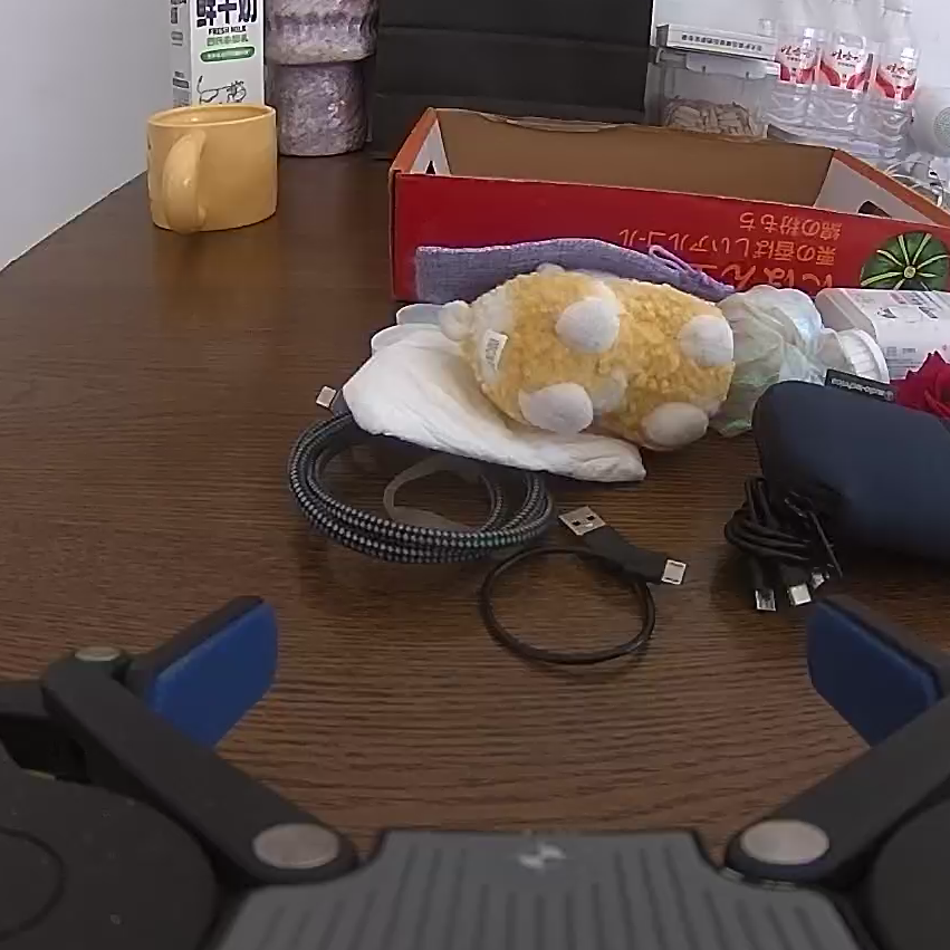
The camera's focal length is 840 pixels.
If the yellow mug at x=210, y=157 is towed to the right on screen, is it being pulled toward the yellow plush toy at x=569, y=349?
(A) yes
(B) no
A
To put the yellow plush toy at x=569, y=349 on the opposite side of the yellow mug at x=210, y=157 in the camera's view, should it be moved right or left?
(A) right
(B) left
B
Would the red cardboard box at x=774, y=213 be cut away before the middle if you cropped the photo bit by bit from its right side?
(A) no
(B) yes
B
